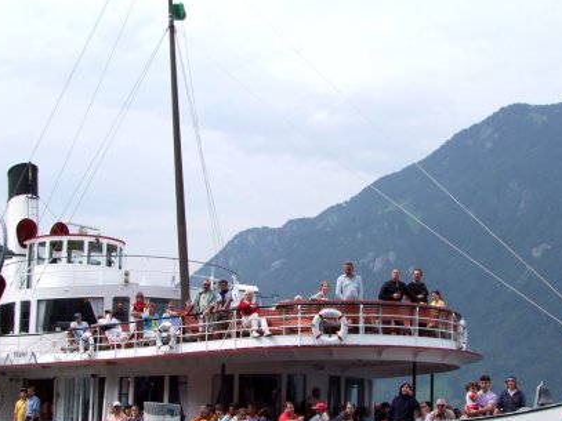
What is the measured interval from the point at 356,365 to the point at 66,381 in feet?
27.3

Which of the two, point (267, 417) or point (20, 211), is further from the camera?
point (20, 211)

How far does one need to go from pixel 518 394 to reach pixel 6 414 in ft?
49.3

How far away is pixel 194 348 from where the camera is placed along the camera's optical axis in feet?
61.7

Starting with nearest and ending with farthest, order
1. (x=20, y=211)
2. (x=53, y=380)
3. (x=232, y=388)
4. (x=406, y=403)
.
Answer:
(x=406, y=403) → (x=232, y=388) → (x=53, y=380) → (x=20, y=211)

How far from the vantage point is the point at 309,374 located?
62.7 feet

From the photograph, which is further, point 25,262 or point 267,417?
point 25,262

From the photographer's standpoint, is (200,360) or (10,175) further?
(10,175)

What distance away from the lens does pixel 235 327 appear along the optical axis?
18114 mm

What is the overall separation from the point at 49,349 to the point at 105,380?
1.83 meters

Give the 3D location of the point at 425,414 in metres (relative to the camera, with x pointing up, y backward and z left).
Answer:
(-3.51, -16.85, -2.49)

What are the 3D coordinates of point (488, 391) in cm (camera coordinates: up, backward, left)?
(-309, -1677, -353)

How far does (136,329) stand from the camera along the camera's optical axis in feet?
67.7

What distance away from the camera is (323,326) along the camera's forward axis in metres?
17.1

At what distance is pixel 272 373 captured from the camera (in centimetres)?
1907

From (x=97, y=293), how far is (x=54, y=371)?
7.10ft

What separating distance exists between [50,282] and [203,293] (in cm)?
647

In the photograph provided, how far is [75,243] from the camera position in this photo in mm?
26118

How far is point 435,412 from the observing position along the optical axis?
54.4 feet

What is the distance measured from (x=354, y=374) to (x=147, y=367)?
4599 mm

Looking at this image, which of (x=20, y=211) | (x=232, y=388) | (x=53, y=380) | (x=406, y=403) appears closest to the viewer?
(x=406, y=403)

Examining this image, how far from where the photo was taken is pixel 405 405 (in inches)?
659

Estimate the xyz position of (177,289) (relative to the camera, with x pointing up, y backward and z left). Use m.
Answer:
(-2.04, -25.65, 2.67)
